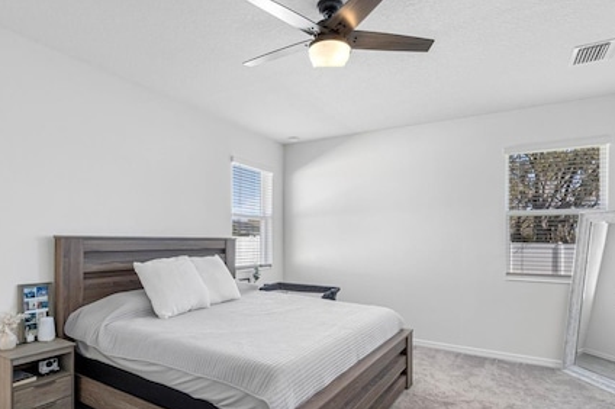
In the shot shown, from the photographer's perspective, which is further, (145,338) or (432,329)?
(432,329)

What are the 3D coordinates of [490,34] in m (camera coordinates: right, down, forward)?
(1.22, -1.12, 2.63)

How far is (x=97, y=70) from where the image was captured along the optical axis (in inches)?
125

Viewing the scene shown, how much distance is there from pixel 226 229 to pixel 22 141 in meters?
2.17

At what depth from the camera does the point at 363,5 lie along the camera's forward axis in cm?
192

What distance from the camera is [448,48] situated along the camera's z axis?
2.82 m

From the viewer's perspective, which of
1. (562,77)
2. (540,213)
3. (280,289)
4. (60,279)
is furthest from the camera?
(280,289)

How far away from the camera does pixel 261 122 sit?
4.52 metres

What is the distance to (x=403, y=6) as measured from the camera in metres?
2.33

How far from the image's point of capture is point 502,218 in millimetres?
4038

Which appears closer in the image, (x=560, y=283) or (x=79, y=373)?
(x=79, y=373)

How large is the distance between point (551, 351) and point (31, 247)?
186 inches

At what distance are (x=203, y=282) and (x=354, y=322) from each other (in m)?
1.40

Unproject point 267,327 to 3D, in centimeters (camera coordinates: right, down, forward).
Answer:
(-27, 84, 244)

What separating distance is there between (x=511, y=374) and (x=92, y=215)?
402 centimetres

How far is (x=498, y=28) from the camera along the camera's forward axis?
256 centimetres

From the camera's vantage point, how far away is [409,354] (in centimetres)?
308

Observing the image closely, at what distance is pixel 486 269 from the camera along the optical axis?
406 cm

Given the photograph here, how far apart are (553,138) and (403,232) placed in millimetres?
1782

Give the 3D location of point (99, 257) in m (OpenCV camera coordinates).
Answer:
(-1.71, 0.45, 2.99)

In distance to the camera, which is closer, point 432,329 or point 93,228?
point 93,228

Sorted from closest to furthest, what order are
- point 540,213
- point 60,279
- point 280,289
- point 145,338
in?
1. point 145,338
2. point 60,279
3. point 540,213
4. point 280,289

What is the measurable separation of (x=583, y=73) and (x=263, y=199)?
364 cm
